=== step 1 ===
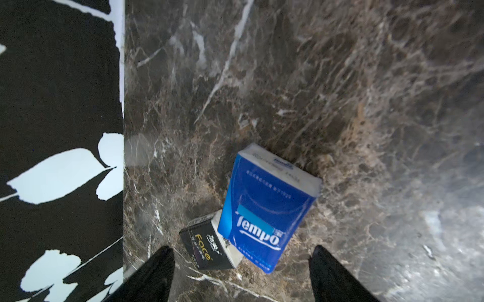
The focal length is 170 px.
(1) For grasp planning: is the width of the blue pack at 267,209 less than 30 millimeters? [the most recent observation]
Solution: No
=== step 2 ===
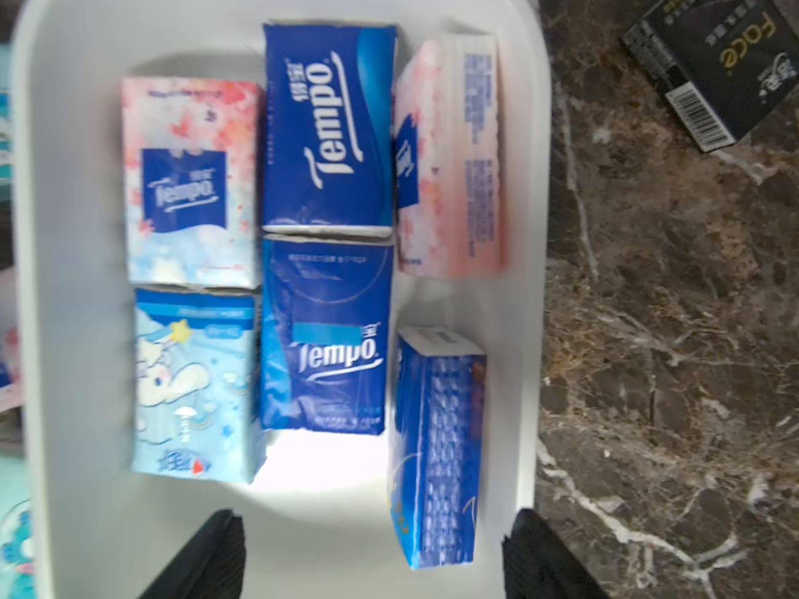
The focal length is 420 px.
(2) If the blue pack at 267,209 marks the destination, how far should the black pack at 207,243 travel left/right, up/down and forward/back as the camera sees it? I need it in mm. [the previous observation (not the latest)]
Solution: Right by 49 millimeters, up by 50 millimeters and back by 60 millimeters
